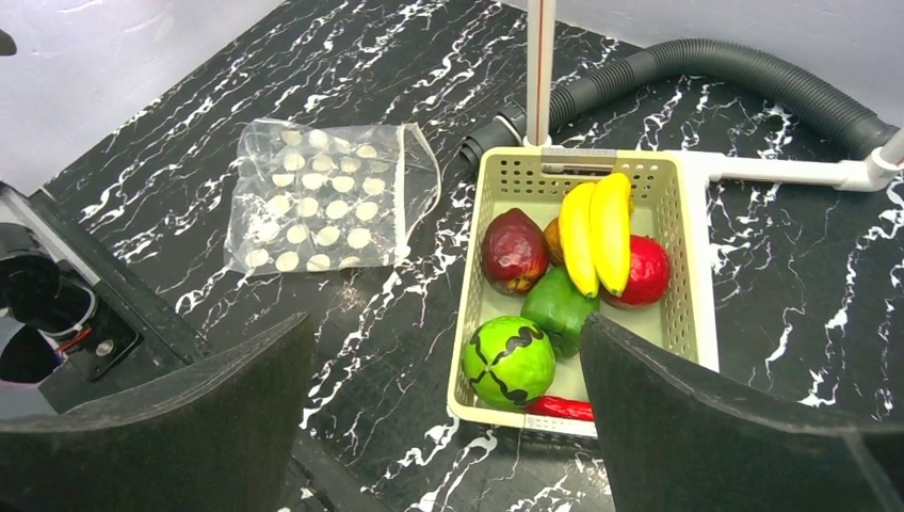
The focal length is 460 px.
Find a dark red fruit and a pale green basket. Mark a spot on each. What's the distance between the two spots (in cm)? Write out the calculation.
Dark red fruit: at (516, 253), depth ≈ 46.0 cm
Pale green basket: at (529, 175), depth ≈ 53.4 cm
Difference across the image ≈ 9.4 cm
Depth difference = 53.4 - 46.0 = 7.4 cm
Straight-line distance = √(difference across the image² + depth difference²) = √(9.4² + 7.4²) = 12.0 cm
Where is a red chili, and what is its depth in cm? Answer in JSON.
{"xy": [550, 405], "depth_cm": 42.7}
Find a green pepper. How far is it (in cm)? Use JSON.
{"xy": [557, 306], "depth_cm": 42.8}
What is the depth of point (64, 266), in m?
0.562
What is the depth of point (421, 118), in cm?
67.5
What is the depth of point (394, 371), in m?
0.492
